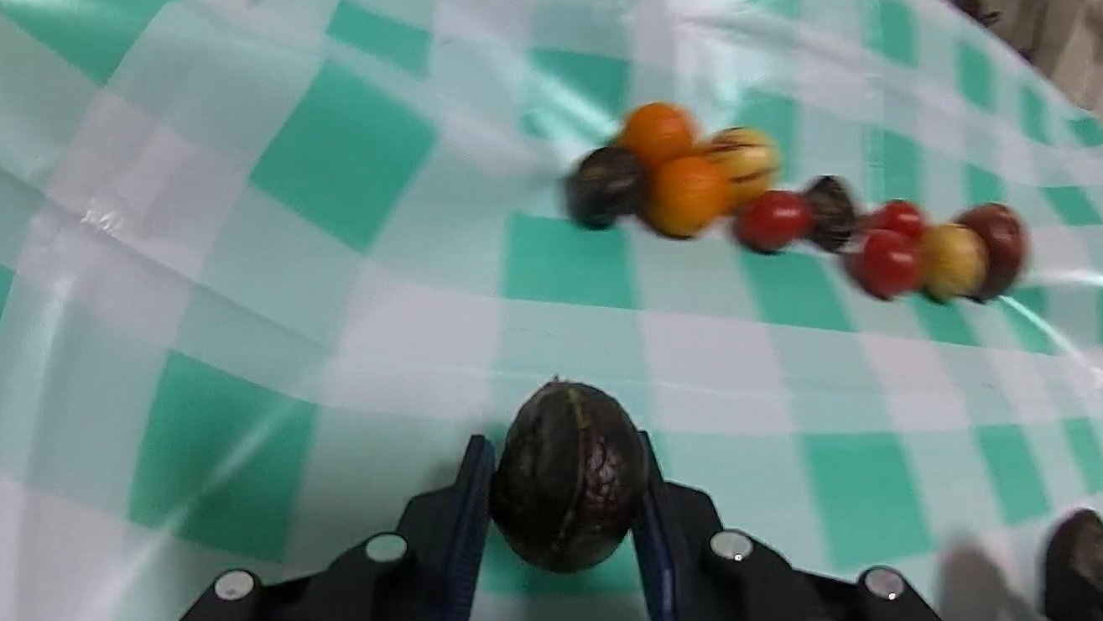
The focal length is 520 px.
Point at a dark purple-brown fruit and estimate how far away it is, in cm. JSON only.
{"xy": [570, 477], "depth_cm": 9.6}
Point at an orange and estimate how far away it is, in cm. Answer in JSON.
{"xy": [687, 193], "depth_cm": 22.6}
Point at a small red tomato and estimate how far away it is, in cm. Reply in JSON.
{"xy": [775, 219], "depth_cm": 23.5}
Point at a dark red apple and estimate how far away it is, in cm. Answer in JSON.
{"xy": [999, 227], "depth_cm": 23.8}
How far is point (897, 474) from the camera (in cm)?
17.1
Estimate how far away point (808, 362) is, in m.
0.204
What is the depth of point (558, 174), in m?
0.257
